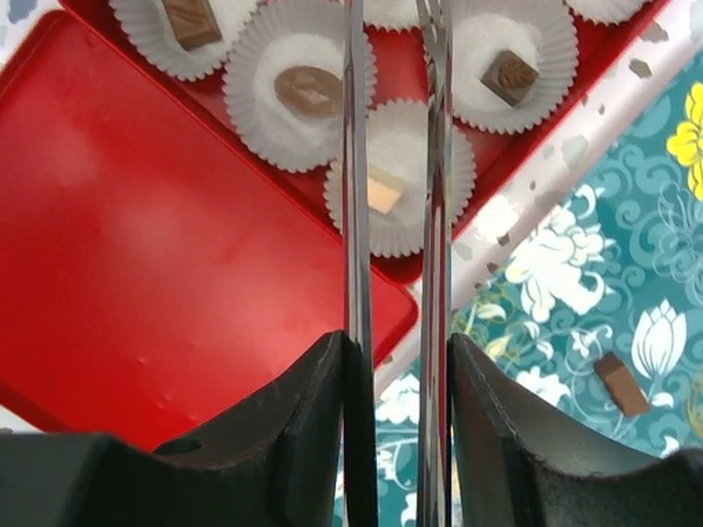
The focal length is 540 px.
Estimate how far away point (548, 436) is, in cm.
7.8
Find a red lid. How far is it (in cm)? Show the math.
Pixel: (138, 280)
Opposite edges: (1, 401), (219, 138)
Apparent size = sqrt((219 - 1)^2 + (401 - 138)^2) = 342 px
Physical size ≈ 20.0 cm
Depth = focal length * physical size / apparent size = 540 * 20.0 / 342 = 31.6 cm
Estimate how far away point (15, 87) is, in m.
0.28
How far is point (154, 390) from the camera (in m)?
0.32
